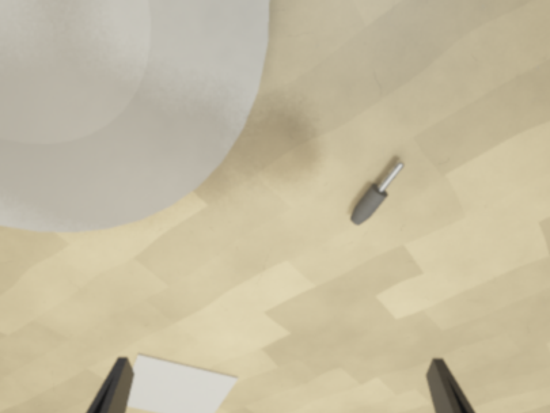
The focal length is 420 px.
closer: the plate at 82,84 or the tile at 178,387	The plate.
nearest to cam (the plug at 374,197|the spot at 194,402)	The plug at 374,197.
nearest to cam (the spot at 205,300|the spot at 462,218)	The spot at 462,218.
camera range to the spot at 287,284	10.3 in.
